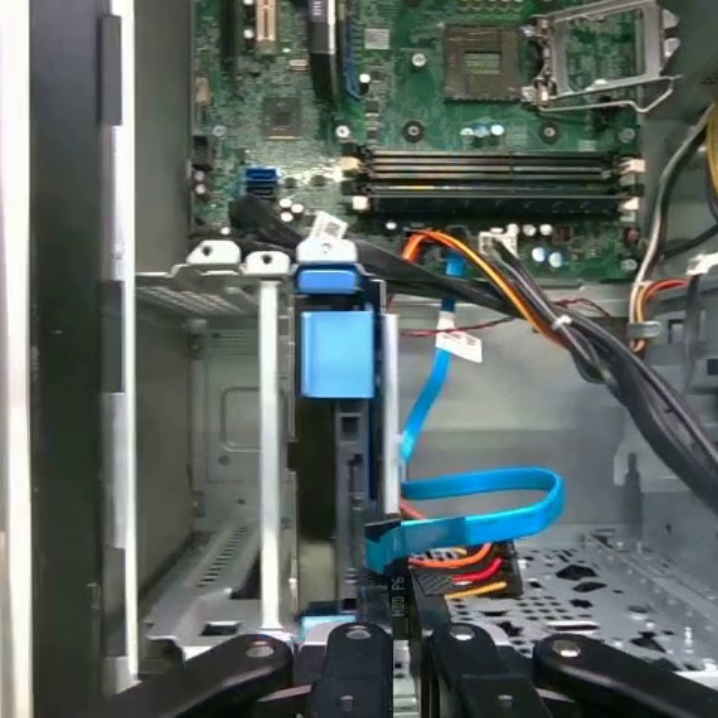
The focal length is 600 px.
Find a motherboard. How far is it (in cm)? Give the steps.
Pixel: (397, 118)
Opposite edges: (194, 134), (637, 141)
Size in pixels = √((637 − 194)² + (141 − 134)²) = 443 px
True size ≈ 24.2 cm
Distance = focal length × true size / size in pixels = 600 × 24.2 / 443 = 32.8 cm
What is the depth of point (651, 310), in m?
0.30
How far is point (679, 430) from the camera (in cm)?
23.0
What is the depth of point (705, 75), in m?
0.29
